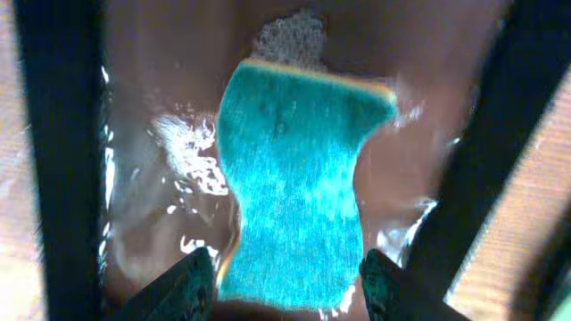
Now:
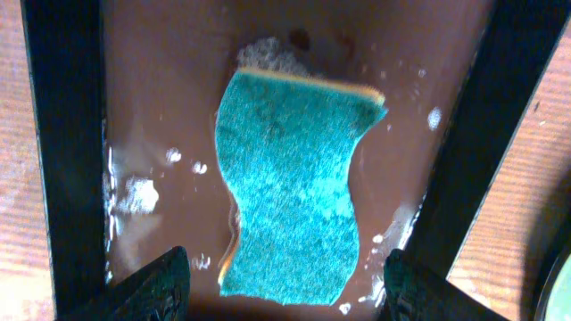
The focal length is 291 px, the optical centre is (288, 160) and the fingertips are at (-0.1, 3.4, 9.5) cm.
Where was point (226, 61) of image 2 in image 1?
[236, 45]
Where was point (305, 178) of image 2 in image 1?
[309, 177]
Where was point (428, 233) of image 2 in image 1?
[436, 236]
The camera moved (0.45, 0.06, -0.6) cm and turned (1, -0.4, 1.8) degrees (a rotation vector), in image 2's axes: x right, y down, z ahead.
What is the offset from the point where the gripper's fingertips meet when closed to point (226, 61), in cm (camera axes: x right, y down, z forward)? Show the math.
Match in image 1: (236, 45)
Lens distortion: small
Without the rotation = (236, 45) rotated by (-1, 0.4, -1.8) degrees = (235, 53)
Parallax in x = 235 - 226 = 9 px, too small to triangulate
Depth: about 13.9 cm
Right of the camera = (x - centre x) * depth / focal length = (226 - 288) * 13.9 / 291 = -3.0 cm
Down from the camera = (y - centre y) * depth / focal length = (61 - 160) * 13.9 / 291 = -4.7 cm
From the fingertips = (right, down, depth) - fingertips = (-3.0, -4.7, 13.9) - (-0.1, 3.4, 9.5) = (-2.9, -8.1, 4.4) cm
Would closing now pinch that exact spot? no
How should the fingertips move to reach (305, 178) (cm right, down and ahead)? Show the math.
Match in image 1: (309, 177)
Lens distortion: small
Without the rotation = (309, 177) rotated by (-1, 0.4, -1.8) degrees = (312, 181)
Parallax in x = 312 - 305 = 7 px, too small to triangulate
Depth: about 15.7 cm
Right of the camera = (x - centre x) * depth / focal length = (305 - 288) * 15.7 / 291 = 0.9 cm
Down from the camera = (y - centre y) * depth / focal length = (178 - 160) * 15.7 / 291 = 1.0 cm
From the fingertips = (right, down, depth) - fingertips = (0.9, 1.0, 15.7) - (-0.1, 3.4, 9.5) = (1.0, -2.4, 6.2) cm
Would closing now pinch that exact spot? no
